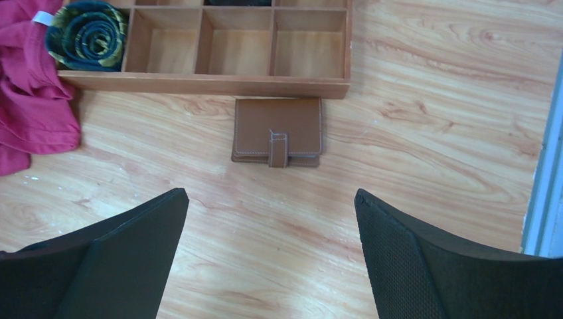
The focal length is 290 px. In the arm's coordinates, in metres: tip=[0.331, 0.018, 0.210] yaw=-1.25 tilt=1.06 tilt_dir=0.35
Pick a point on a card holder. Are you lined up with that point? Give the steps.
Card holder: at (278, 123)
Spot straight below the gripper: (283, 205)
Error right in the image ≈ -0.005 m
Error up in the image ≈ 0.093 m
Image right, in the arm's axes = (cos(yaw), sin(yaw)) = (cos(-1.25), sin(-1.25)) = (0.315, -0.949)
Image up, in the arm's axes = (-sin(yaw), cos(yaw)) = (0.949, 0.315)
Move = error right · image right + error up · image up = -0.005 · (0.315, -0.949) + 0.093 · (0.949, 0.315) = (0.087, 0.034) m
Goal = tip + move = (0.331, 0.018) + (0.087, 0.034) = (0.418, 0.052) m
Distance to move = √(0.087² + 0.034²) = 0.093 m
Lined up (within 0.02 m)? 0.093 ≥ 0.02, so no
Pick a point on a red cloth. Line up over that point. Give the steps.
Red cloth: at (40, 127)
Spot straight below the gripper: (283, 205)
Error right in the image ≈ -0.316 m
Error up in the image ≈ 0.099 m
Image right, in the arm's axes = (cos(yaw), sin(yaw)) = (cos(-1.25), sin(-1.25)) = (0.315, -0.949)
Image up, in the arm's axes = (-sin(yaw), cos(yaw)) = (0.949, 0.315)
Move = error right · image right + error up · image up = -0.316 · (0.315, -0.949) + 0.099 · (0.949, 0.315) = (-0.006, 0.331) m
Goal = tip + move = (0.331, 0.018) + (-0.006, 0.331) = (0.325, 0.349) m
Distance to move = √((-0.006)² + 0.331²) = 0.331 m
Lined up to begin with (within 0.02 m)? 0.331 ≥ 0.02, so no
